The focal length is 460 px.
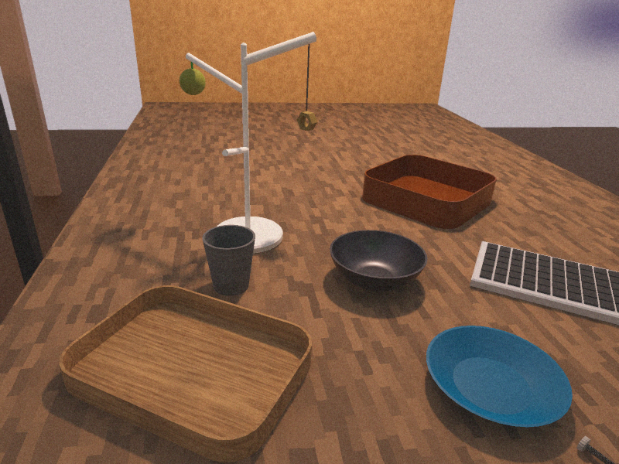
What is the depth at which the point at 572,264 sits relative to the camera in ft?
2.248

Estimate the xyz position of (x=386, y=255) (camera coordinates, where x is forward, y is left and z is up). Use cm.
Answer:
(69.2, -11.7, -3.6)

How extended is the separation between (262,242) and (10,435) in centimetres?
39.8

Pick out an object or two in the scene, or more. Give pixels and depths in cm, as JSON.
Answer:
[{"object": "tray", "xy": [191, 370], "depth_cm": 48.2}, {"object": "bin", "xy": [430, 184], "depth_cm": 100.2}, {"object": "bowl", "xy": [377, 259], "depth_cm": 69.2}, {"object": "plate", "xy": [499, 376], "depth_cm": 49.1}]

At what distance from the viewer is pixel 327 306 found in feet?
1.955

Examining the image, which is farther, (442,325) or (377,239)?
(377,239)

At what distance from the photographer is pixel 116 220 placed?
79.0cm

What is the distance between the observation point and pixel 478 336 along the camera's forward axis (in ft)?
1.730

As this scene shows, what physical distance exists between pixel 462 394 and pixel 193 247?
1.467 feet

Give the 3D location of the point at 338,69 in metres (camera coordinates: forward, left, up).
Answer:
(1.698, -0.108, 0.603)

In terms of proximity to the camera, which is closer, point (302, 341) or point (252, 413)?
point (252, 413)

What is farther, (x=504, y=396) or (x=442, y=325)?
(x=442, y=325)

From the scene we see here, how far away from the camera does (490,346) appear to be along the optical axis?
52.2cm

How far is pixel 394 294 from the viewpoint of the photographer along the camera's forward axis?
0.627 metres

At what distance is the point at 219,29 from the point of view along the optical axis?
1565mm

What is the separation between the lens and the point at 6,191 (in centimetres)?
149.1

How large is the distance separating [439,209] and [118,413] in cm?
59.2

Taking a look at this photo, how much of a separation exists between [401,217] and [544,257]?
248 mm
